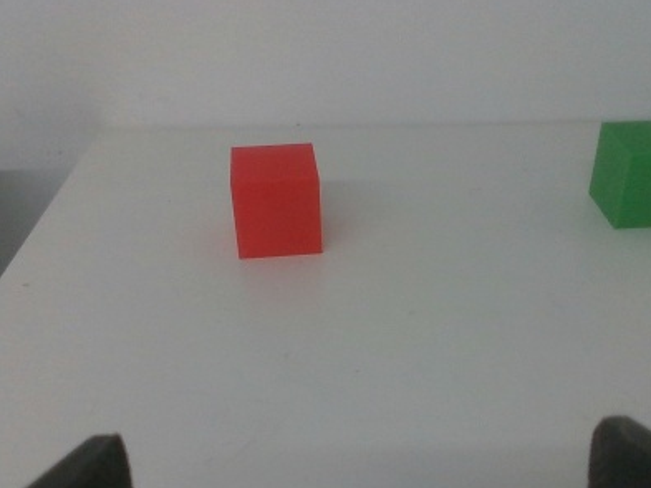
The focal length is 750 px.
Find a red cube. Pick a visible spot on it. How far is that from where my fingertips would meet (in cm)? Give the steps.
Where the fingertips would meet: pixel (367, 485), depth ≈ 11.9 cm
Red cube: pixel (274, 171), depth ≈ 44.0 cm
Forward = object depth - fingertip depth = 44.0 - 11.9 = 32.1 cm
Right of the fingertips ≈ -4.4 cm
Down from the fingertips ≈ -10.1 cm
Total distance = √(forward² + right² + down²) = √(32.1² + (-4.4)² + (-10.1)²) = 33.9 cm
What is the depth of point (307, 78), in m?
0.61
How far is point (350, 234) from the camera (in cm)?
49.0
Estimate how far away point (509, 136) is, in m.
0.62
